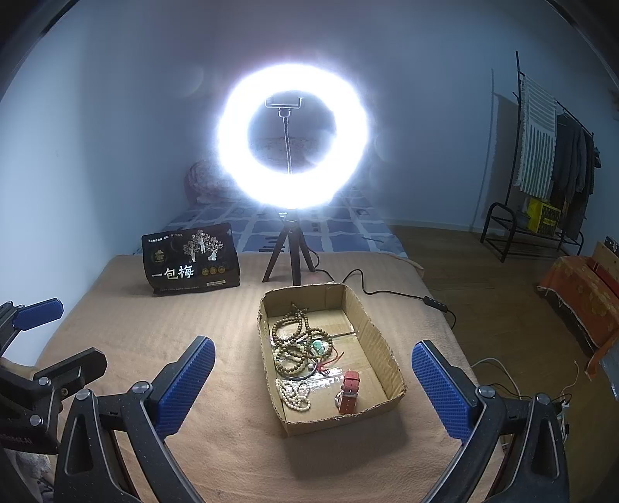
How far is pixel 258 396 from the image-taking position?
31.8 centimetres

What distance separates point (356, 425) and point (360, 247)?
22.51 inches

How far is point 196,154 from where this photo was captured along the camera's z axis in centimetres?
118.2

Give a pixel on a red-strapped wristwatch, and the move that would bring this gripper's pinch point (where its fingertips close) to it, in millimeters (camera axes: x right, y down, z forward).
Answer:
[349,391], offset (46, 117, 139)

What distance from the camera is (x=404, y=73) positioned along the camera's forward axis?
119.3 centimetres

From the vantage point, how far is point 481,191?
1.628 metres

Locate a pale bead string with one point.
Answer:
[293, 394]

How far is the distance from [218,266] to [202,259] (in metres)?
0.042

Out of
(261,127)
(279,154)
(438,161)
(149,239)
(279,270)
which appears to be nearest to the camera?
(149,239)

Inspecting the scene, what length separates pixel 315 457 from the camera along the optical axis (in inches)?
9.42

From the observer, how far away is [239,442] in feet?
0.822

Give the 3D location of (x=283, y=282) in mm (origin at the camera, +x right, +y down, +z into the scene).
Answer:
(-67, 33, 578)

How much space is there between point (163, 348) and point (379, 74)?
1.911 metres

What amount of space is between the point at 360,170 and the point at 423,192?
1.800ft

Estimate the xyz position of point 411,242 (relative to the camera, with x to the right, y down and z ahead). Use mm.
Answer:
(723, -190, 1601)

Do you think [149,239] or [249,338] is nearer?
[249,338]

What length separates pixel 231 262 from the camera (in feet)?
1.725

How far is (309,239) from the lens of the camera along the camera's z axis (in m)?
0.810

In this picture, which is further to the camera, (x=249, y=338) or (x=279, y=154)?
(x=279, y=154)
